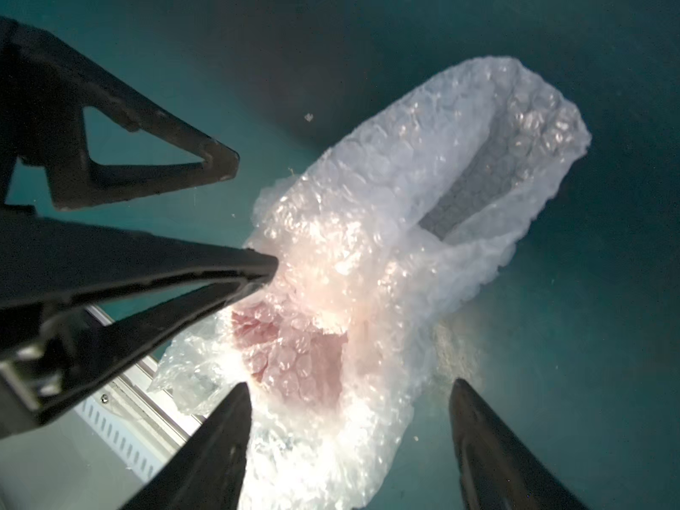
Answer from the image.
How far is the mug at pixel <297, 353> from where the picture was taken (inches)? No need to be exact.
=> Around 5 inches
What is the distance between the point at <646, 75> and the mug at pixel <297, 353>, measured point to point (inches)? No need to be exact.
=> Around 9 inches
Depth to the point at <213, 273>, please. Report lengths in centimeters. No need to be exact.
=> Around 10 centimeters
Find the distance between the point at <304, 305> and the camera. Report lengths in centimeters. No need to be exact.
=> Around 13 centimeters
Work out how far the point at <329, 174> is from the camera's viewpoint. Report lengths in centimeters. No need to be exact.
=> Around 12 centimeters
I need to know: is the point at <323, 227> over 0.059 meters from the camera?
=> Yes
